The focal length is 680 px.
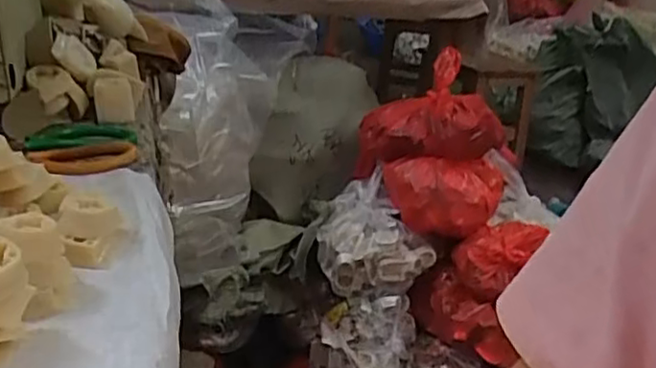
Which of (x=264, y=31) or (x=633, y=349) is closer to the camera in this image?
(x=633, y=349)

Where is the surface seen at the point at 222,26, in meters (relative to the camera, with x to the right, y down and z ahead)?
(-0.209, -0.315, 1.347)

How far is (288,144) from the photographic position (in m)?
1.425

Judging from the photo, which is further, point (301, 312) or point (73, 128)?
point (301, 312)

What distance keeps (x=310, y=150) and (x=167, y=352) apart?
3.498 feet

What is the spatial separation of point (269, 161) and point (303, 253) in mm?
207

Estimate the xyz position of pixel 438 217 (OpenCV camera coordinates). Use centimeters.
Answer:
(20.6, 6.1, 125.5)

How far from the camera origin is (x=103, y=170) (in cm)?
60.6

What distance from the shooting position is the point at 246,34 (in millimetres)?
1468

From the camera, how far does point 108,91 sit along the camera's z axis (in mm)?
704

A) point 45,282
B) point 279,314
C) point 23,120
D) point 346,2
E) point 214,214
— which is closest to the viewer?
point 45,282

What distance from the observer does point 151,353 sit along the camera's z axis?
0.386 meters

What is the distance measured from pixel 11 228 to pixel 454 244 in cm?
97.1

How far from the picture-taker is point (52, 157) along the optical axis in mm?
604

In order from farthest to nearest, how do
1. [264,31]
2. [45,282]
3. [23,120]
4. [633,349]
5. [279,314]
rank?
1. [264,31]
2. [279,314]
3. [23,120]
4. [45,282]
5. [633,349]

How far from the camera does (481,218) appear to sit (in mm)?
1242

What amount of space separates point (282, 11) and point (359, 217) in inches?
24.81

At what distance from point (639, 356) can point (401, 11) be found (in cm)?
197.8

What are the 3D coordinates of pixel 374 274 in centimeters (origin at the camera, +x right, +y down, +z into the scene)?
(8.4, 16.3, 121.4)

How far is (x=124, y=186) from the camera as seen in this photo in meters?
0.572

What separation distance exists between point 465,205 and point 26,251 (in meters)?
0.900

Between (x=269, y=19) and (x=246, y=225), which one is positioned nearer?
(x=246, y=225)

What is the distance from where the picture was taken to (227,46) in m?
1.326
